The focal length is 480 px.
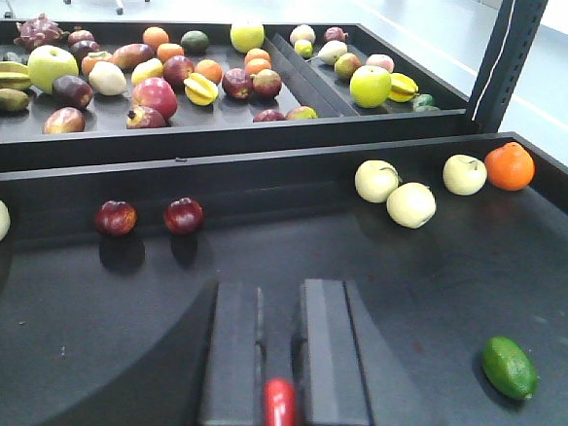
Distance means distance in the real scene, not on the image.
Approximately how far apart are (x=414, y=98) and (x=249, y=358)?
131.2 cm

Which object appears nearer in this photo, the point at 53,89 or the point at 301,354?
the point at 301,354

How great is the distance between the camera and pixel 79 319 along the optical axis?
0.64 m

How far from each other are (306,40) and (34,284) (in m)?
1.16

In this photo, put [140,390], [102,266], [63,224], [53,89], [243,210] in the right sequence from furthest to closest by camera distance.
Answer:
1. [53,89]
2. [243,210]
3. [63,224]
4. [102,266]
5. [140,390]

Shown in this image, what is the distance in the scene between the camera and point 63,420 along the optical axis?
0.232ft

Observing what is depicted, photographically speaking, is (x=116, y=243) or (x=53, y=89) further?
(x=53, y=89)

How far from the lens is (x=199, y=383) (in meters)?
0.08

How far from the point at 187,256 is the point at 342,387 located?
0.70 meters

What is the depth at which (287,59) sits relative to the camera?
4.731ft

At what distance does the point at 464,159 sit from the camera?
0.95 meters

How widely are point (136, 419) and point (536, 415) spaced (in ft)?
2.14

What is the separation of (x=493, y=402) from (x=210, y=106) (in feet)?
2.89

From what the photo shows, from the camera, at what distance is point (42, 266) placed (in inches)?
27.92

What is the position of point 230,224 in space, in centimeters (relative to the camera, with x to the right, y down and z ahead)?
(-9.4, 1.9, 83.1)

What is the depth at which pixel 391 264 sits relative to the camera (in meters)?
0.79

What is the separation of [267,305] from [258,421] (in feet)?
2.04

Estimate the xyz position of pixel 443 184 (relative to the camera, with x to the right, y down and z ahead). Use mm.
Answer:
(334, -60, 1005)

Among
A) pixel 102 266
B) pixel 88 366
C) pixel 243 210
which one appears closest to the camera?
pixel 88 366

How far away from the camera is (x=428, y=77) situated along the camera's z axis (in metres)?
1.30

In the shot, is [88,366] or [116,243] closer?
[88,366]

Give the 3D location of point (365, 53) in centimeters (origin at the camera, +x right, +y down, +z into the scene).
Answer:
(27.3, -53.8, 159.6)

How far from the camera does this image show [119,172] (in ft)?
2.65
